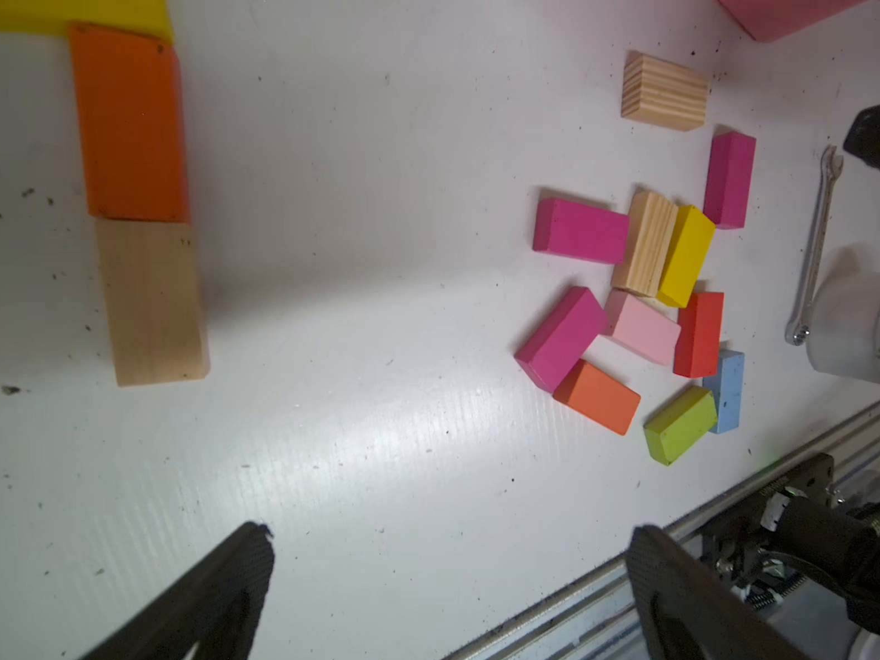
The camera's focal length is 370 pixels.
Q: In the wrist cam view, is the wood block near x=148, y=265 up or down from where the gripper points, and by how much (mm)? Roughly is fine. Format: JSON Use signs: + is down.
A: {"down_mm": -45}
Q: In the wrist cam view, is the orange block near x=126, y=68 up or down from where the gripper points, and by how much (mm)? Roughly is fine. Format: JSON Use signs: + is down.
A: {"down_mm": -107}
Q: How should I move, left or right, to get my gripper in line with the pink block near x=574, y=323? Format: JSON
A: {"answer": "right"}
